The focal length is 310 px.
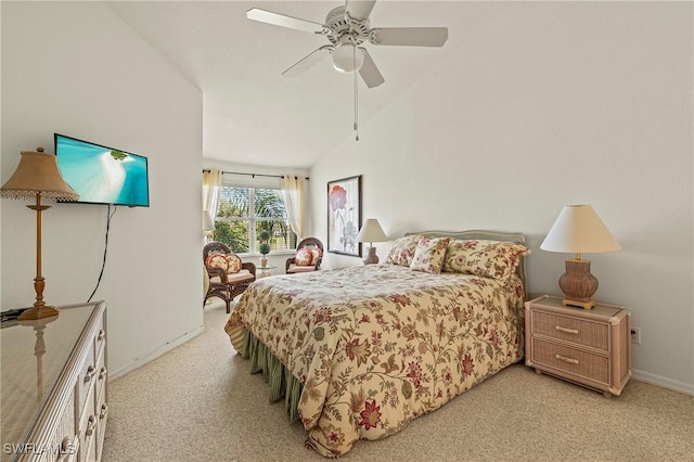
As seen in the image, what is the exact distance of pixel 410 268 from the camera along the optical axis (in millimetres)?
3129

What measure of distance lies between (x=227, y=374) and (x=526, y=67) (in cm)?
373

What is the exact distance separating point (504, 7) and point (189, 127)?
10.8 feet

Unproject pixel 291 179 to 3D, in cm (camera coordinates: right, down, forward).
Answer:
(-108, -100, 605)

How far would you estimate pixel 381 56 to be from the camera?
10.9 ft

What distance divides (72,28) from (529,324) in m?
3.83

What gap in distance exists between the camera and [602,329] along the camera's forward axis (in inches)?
81.4

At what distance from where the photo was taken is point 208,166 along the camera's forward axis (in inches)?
210

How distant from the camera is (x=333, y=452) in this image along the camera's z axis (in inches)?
61.4

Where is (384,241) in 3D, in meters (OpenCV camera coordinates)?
(0.50, 0.14, 4.15)

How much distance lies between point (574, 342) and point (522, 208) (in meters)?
1.25

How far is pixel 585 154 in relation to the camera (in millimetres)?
2541

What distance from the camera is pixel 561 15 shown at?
265cm

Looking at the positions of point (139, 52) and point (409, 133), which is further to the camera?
point (409, 133)

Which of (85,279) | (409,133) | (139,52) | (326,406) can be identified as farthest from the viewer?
(409,133)

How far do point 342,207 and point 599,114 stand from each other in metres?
3.49

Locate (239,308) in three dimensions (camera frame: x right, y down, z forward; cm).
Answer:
(-92, 66, 267)

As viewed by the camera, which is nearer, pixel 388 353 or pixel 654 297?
pixel 388 353

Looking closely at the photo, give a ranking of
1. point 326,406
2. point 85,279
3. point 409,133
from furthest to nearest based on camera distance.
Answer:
point 409,133, point 85,279, point 326,406

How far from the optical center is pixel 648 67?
225 cm

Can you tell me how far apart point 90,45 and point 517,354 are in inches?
155

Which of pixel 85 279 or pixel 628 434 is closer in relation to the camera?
pixel 628 434

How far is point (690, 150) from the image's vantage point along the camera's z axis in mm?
2102
